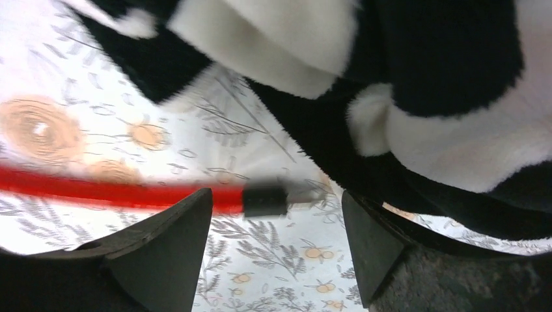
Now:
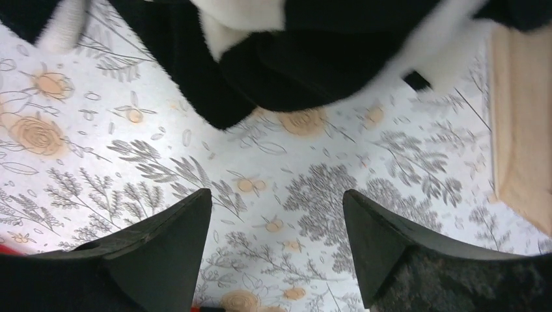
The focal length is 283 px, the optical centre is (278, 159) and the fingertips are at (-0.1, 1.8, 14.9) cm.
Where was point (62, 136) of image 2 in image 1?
[140, 182]
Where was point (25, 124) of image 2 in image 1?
[105, 166]
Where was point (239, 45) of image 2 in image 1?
[380, 157]
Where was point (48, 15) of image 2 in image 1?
[187, 81]
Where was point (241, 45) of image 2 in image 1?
[381, 158]
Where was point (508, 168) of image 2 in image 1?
out of view
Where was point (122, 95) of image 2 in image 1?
[219, 157]
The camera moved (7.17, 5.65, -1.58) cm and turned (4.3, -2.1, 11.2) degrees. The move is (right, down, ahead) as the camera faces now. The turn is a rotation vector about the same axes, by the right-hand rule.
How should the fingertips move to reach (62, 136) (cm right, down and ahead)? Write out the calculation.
In image 1: (140, 182)
Lens distortion: small
With the camera's turn undone = (140, 182) rotated by (-4.3, 2.1, -11.2) degrees = (160, 228)
Parallax in x = 160 - 62 = 98 px
Pixels from centre = 160 - 278 = -118 px
Depth = (focal length * move right - pixels from centre * move ahead) / parallax = (283 * 7.17 - (-118) * (-1.58)) / 98 = (2029.11 - 186.44) / 98 = 1842.67 / 98 = 18.8 cm
Right of the camera ~ -14.6 cm
Down from the camera ~ -1.6 cm
Offset = (right, down, depth) - fingertips = (-14.6, -1.6, 18.8) - (-0.1, 1.8, 14.9) = (-14.5, -3.4, 3.9) cm
Is that point where the fingertips would close? no
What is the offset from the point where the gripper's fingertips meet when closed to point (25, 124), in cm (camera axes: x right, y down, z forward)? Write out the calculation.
In image 1: (105, 166)
Lens distortion: small
With the camera's turn undone = (105, 166) rotated by (-4.3, 2.1, -11.2) degrees = (124, 219)
Parallax in x = 124 - 25 = 99 px
Pixels from centre = 124 - 278 = -154 px
Depth = (focal length * move right - pixels from centre * move ahead) / parallax = (283 * 7.17 - (-154) * (-1.58)) / 99 = (2029.11 - 243.32) / 99 = 1785.79 / 99 = 18.0 cm
Right of the camera ~ -16.4 cm
Down from the camera ~ -2.3 cm
Offset = (right, down, depth) - fingertips = (-16.4, -2.3, 18.0) - (-0.1, 1.8, 14.9) = (-16.3, -4.1, 3.1) cm
Is that point where the fingertips would close? no
